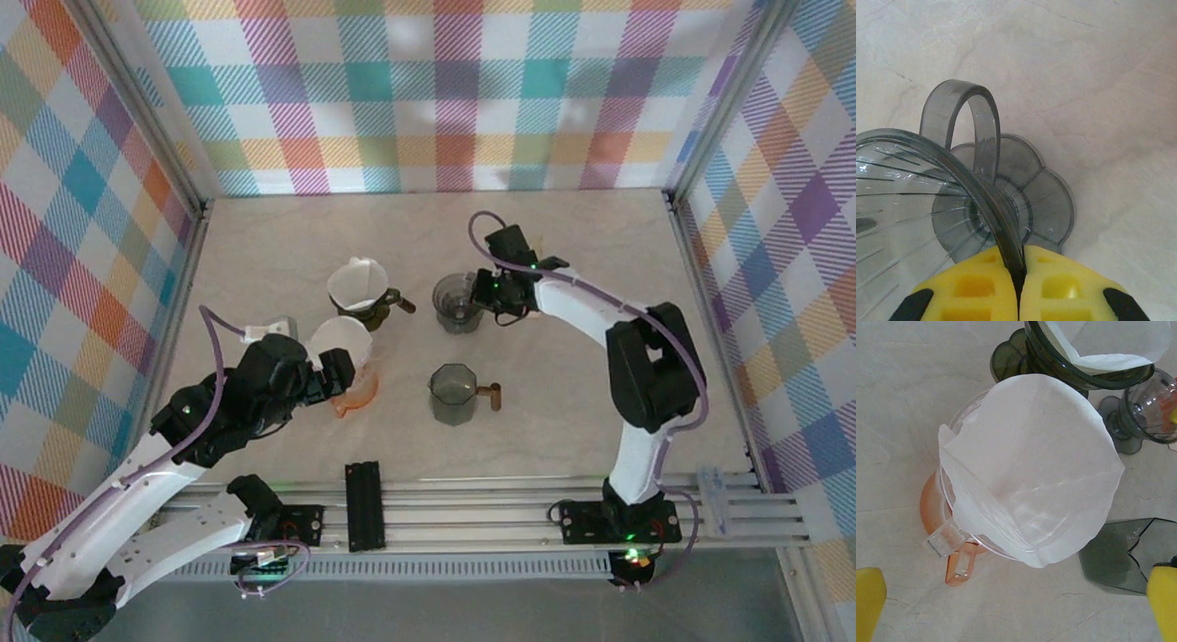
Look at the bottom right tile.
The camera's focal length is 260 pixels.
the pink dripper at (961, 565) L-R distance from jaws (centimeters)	left 4.7
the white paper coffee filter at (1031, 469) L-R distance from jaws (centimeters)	right 1.2
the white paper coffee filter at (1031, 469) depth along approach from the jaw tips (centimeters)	10.0
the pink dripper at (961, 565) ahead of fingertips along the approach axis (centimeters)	10.8
